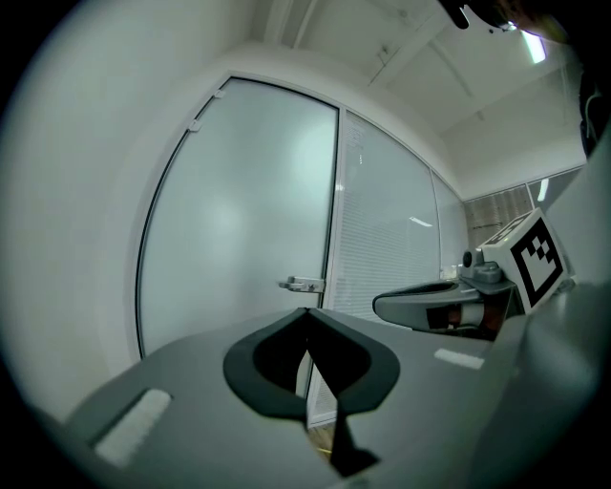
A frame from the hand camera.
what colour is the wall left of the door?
The wall is white.
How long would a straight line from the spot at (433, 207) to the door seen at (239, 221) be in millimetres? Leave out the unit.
1583
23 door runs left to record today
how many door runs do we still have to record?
23 runs
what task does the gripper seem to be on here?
Probably opening or closing a door
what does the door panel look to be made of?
It looks like frosted glass.
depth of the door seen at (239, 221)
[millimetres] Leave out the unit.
571
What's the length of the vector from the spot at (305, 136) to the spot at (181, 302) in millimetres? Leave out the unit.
1028
